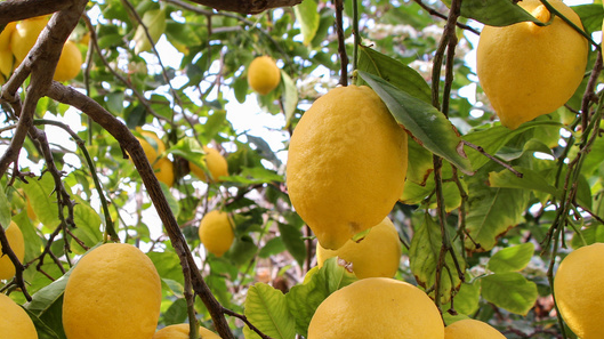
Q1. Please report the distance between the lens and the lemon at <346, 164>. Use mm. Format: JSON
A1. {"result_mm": 407}

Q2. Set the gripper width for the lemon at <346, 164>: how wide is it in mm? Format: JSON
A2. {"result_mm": 63}

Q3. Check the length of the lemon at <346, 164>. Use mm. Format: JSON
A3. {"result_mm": 89}

